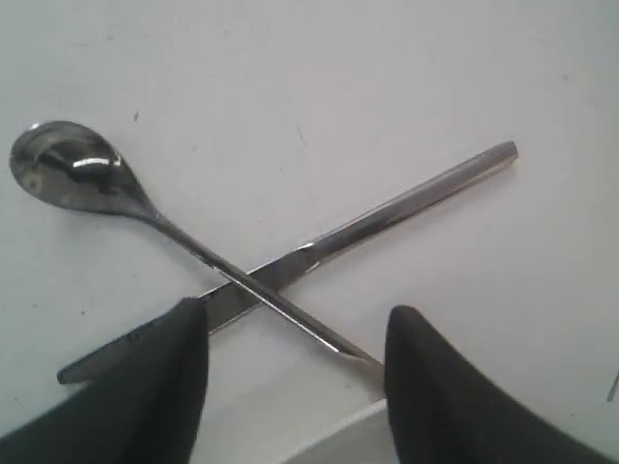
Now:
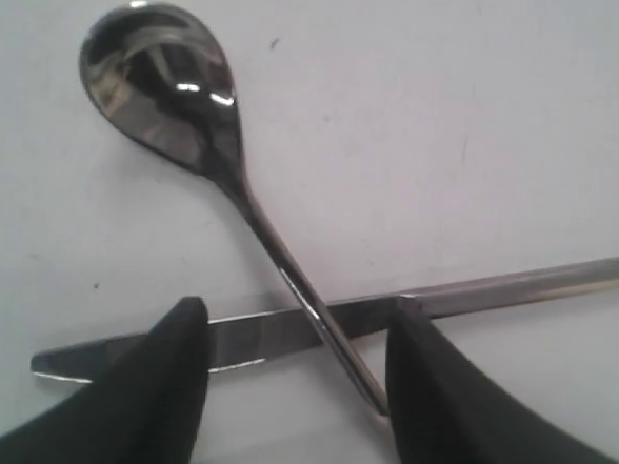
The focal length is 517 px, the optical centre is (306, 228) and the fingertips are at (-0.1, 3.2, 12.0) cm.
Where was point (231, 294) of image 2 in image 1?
[177, 287]
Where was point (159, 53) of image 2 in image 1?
[52, 150]
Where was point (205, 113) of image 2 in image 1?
[102, 174]
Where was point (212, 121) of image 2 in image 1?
[109, 178]
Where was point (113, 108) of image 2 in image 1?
[38, 191]
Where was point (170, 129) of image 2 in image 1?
[80, 192]
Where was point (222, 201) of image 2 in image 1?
[143, 227]
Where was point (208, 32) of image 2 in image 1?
[80, 125]
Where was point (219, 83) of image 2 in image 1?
[102, 154]
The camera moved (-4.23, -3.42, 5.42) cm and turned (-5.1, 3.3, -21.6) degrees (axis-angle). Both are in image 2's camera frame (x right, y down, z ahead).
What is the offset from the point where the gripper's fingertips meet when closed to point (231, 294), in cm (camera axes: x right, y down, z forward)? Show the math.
Same point in image 1: (177, 287)
Lens distortion: small
Without the rotation = (177, 287) rotated by (5.1, -3.3, 21.6) degrees = (142, 185)
Parallax in y = 185 - 294 = -109 px
Pixels from centre = 185 - 228 = -43 px
Depth = (focal length * move down - pixels from centre * move ahead) / parallax = (517 * (-3.42) - (-43) * 5.42) / (-109) = (-1768.14 - (-233.06)) / (-109) = -1535.08 / (-109) = 14.1 cm
Right of the camera = (x - centre x) * depth / focal length = (231 - 306) * 14.1 / 517 = -2.0 cm
Down from the camera = (y - centre y) * depth / focal length = (294 - 228) * 14.1 / 517 = 1.8 cm
Offset = (right, down, depth) - fingertips = (-2.0, 1.8, 14.1) - (-0.1, 3.2, 12.0) = (-1.9, -1.4, 2.1) cm
Would closing now pinch that exact spot? no
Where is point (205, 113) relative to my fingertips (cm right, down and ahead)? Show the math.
Same point in image 1: (102, 174)
Lens distortion: small
Without the rotation = (102, 174) rotated by (5.1, -3.3, 21.6) degrees = (108, 45)
Parallax in x = 108 - 205 = -97 px
Pixels from centre = 108 - 306 = -198 px
Depth = (focal length * move right - pixels from centre * move ahead) / parallax = (517 * (-4.23) - (-198) * 5.42) / (-97) = (-2186.91 - (-1073.16)) / (-97) = -1113.75 / (-97) = 11.5 cm
Right of the camera = (x - centre x) * depth / focal length = (205 - 306) * 11.5 / 517 = -2.2 cm
Down from the camera = (y - centre y) * depth / focal length = (113 - 228) * 11.5 / 517 = -2.6 cm
Offset = (right, down, depth) - fingertips = (-2.2, -2.6, 11.5) - (-0.1, 3.2, 12.0) = (-2.1, -5.8, -0.5) cm
Would closing now pinch that exact spot? no
